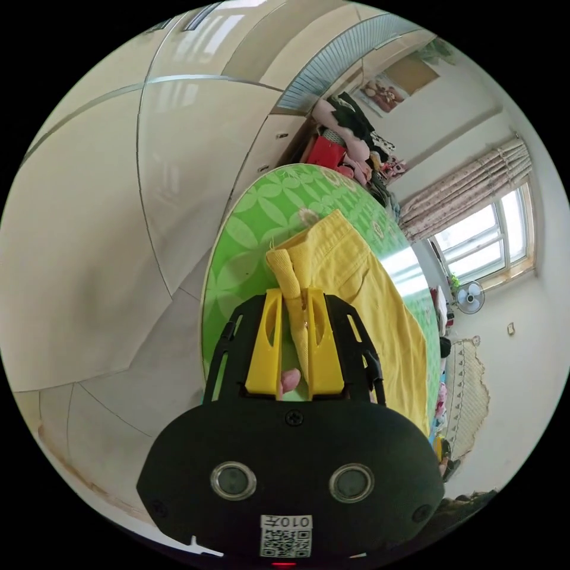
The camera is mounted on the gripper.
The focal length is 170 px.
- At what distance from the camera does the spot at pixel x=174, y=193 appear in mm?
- 322 mm.
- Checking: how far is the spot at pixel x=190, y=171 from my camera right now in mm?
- 318 mm.
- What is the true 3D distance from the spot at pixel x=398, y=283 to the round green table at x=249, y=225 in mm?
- 499 mm.
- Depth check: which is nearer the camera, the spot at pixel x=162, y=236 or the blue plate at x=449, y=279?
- Not in frame.
